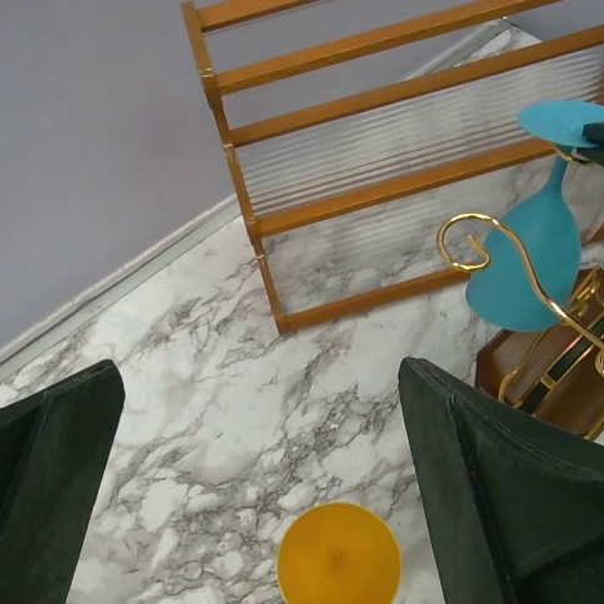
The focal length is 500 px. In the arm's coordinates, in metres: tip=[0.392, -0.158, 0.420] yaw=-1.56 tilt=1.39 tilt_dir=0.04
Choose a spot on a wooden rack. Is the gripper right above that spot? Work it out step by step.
Wooden rack: at (347, 49)
Where the gripper would land: (322, 520)
Error right in the image: about 0.047 m
Error up in the image: about 0.295 m
Image right, in the arm's axes = (cos(yaw), sin(yaw)) = (cos(-1.56), sin(-1.56)) = (0.011, -1.000)
Image up, in the arm's axes = (-sin(yaw), cos(yaw)) = (1.000, 0.011)
Move = error right * image right + error up * image up = 0.047 * (0.011, -1.000) + 0.295 * (1.000, 0.011) = (0.296, -0.044) m
Target = tip + move = (0.392, -0.158) + (0.296, -0.044) = (0.688, -0.202) m
Length of the move = sqrt(0.296^2 + (-0.044)^2) = 0.299 m
Lined up (within 0.02 m)? 0.299 >= 0.02, so no
